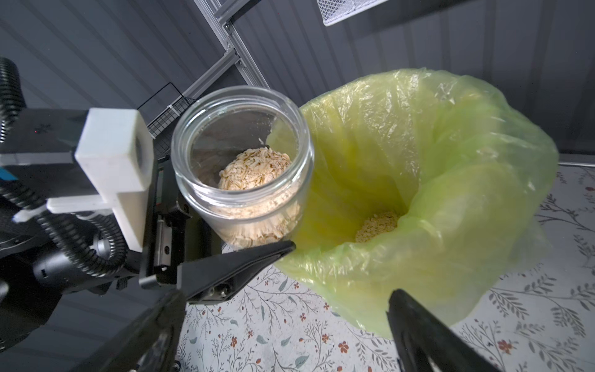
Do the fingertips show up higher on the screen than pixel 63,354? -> yes
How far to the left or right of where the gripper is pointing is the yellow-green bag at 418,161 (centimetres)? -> 18.4 cm to the right
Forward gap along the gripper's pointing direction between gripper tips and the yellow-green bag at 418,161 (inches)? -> 8.6 in
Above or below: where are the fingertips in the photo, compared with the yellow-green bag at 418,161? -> below
